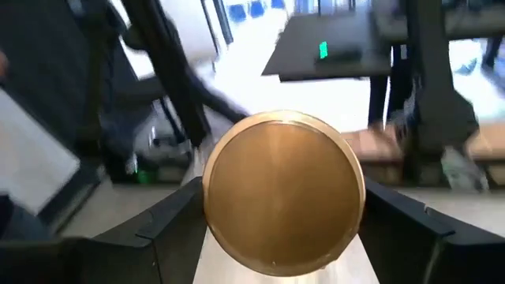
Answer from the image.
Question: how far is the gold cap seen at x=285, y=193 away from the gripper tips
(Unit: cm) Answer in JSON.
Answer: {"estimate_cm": 1.6}

